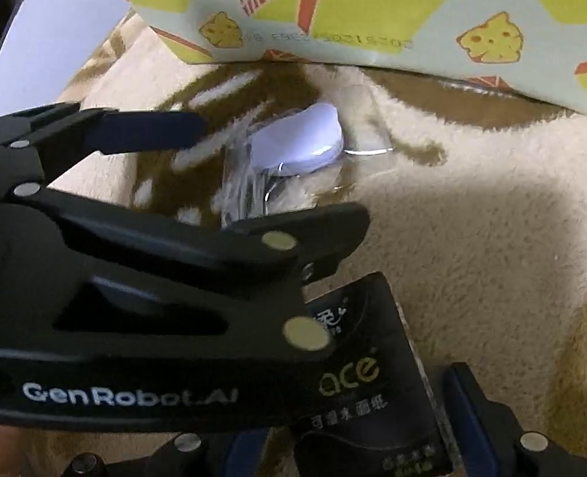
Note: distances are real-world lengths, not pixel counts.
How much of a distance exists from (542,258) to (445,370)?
0.05 metres

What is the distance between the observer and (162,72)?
0.22 m

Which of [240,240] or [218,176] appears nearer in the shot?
[240,240]

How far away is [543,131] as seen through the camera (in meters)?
0.12

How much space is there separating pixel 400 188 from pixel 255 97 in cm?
9.2

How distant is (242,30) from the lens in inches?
6.35

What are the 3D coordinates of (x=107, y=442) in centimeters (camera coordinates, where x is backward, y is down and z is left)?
(-16.2, 10.5, 10.7)

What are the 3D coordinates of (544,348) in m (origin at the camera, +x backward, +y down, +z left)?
(-0.100, 0.036, -0.084)

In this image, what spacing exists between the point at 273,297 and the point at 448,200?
0.09 m

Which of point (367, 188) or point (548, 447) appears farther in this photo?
point (367, 188)

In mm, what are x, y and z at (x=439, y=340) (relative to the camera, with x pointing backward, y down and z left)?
(-116, 35, -49)

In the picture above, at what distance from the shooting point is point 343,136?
0.512ft

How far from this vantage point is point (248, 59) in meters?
0.18

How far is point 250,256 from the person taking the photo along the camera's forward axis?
0.07 m

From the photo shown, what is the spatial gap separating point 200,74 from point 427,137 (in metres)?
0.14

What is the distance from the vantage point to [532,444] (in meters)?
0.06

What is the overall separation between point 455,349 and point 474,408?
3.4 cm

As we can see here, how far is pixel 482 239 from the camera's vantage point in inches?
4.74

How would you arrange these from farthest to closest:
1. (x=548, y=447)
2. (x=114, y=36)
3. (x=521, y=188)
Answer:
(x=114, y=36), (x=521, y=188), (x=548, y=447)

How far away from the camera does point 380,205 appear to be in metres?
0.14

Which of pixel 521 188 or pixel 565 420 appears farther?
pixel 521 188

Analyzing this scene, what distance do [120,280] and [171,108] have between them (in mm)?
178

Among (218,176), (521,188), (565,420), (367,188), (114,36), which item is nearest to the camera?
(565,420)
